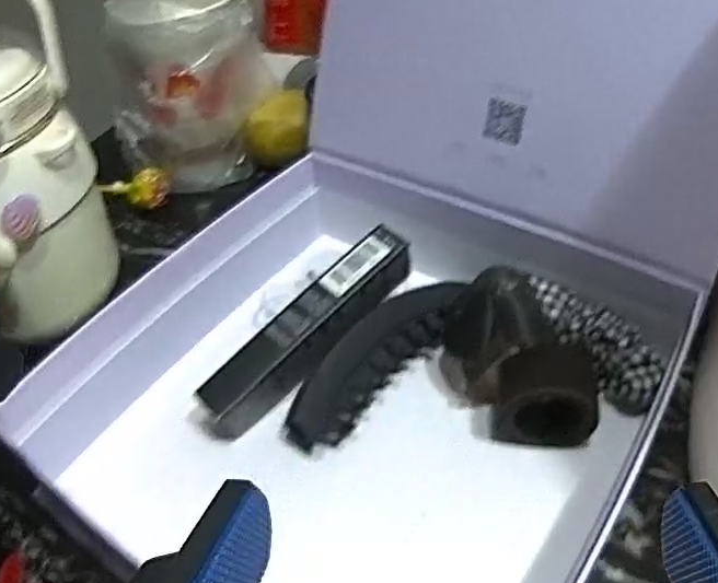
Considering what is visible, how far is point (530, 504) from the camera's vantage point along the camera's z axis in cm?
26.0

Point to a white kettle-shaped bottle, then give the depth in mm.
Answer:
(0, 174), 282 mm

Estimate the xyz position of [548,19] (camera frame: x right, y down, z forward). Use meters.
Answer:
(0.079, -0.120, 0.269)

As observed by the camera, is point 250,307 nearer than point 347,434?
No

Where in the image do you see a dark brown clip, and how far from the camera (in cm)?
[531,379], 26.1 cm

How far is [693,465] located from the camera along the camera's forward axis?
0.259 metres

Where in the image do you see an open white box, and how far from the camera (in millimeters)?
[130,360], 307 millimeters

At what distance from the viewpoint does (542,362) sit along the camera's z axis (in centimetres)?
26.5

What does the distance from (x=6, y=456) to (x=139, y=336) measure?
0.319 feet

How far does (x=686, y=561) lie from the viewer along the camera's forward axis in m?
0.094

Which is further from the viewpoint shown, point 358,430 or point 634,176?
point 358,430

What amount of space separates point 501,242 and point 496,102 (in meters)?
0.069

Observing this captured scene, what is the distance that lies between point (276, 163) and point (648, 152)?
262mm

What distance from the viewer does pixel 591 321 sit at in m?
0.290

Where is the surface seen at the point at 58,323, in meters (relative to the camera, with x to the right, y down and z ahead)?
(-0.164, 0.016, 0.340)

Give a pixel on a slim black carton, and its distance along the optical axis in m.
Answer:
[305, 328], 0.293 m

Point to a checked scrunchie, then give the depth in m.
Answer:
(608,334), 0.281 m

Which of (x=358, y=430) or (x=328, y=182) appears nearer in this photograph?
(x=358, y=430)

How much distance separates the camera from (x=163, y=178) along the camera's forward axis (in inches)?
17.34

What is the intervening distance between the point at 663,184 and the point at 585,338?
0.253ft

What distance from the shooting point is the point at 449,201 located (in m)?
0.330

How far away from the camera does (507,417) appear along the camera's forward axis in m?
0.267
